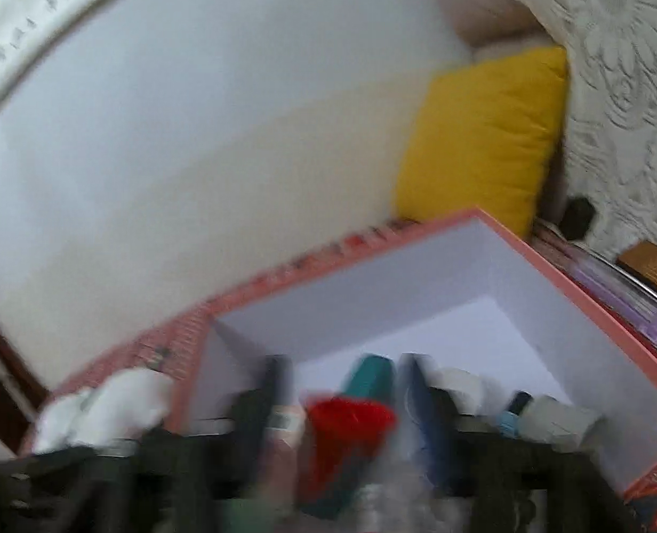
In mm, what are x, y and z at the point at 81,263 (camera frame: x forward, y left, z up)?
(731, 697, 14)

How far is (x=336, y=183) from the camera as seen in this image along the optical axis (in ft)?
2.495

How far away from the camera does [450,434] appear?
0.070 m

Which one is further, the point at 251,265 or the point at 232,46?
the point at 251,265

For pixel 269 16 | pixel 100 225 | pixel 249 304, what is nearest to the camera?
pixel 249 304

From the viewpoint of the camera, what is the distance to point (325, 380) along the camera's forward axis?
0.393 m

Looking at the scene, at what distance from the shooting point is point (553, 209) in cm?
47.2

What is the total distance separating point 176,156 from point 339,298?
55.9 cm

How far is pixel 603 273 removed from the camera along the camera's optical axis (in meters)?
0.336

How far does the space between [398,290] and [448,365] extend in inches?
4.31

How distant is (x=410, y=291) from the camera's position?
0.397 metres

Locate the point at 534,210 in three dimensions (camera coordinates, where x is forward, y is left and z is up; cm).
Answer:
(47.1, -34.8, 9.8)

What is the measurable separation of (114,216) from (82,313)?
34.5 cm

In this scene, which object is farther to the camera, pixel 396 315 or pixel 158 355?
pixel 158 355

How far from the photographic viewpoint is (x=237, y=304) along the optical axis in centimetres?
36.6

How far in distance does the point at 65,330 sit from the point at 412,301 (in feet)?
3.465

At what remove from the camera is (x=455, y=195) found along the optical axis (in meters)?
0.529
